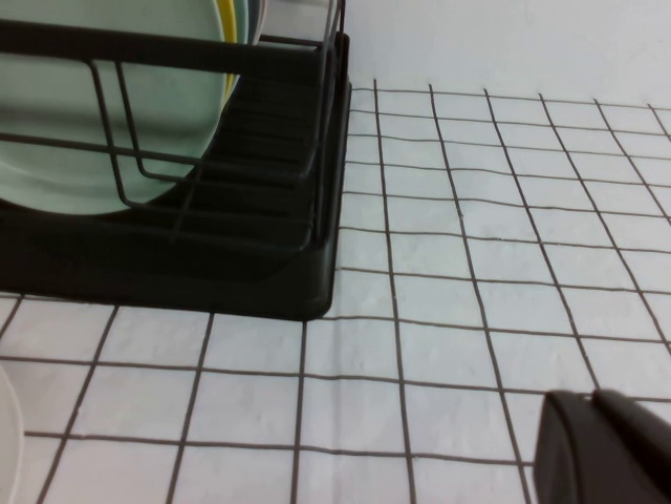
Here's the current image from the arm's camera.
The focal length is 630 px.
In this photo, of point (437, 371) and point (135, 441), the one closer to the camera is point (135, 441).
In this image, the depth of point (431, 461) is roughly 0.306 meters.
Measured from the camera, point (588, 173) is 0.521 meters away.
